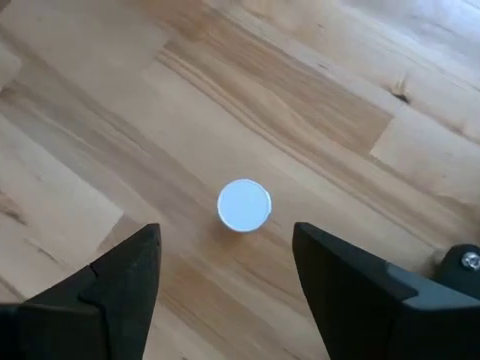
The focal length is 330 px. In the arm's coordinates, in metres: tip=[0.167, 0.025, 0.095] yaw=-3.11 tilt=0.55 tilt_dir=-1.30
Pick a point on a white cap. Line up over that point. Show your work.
White cap: pixel (245, 196)
Where the gripper would land: (237, 234)
Offset right in the image ≈ 0.005 m
Offset up in the image ≈ 0.019 m
Image right, in the arm's axes = (cos(yaw), sin(yaw)) = (cos(-3.11), sin(-3.11)) = (-1.000, -0.032)
Image up, in the arm's axes = (-sin(yaw), cos(yaw)) = (0.032, -1.000)
Move = offset right × image right + offset up × image up = 0.005 × (-1.000, -0.032) + 0.019 × (0.032, -1.000) = (-0.004, -0.019) m
Goal = tip + move = (0.167, 0.025) + (-0.004, -0.019) = (0.163, 0.006) m
Distance to move = √((-0.004)² + (-0.019)²) = 0.019 m
Lined up before moving (within 0.02 m)? 0.019 < 0.02, so yes
